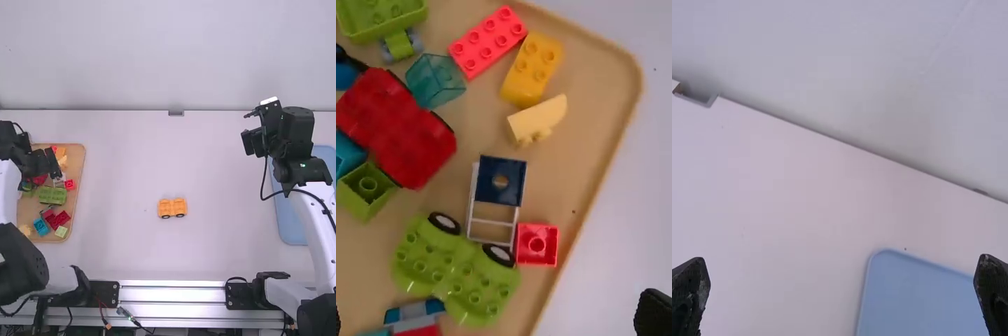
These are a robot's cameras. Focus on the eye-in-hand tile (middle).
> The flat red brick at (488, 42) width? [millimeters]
34 mm.
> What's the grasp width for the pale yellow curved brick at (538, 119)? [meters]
0.025 m.
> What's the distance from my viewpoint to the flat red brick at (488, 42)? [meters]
0.255 m.
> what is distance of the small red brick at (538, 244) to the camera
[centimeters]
24.5 cm.
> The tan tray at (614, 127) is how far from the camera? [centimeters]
26.5 cm.
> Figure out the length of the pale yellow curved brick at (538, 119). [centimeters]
4.7 cm.
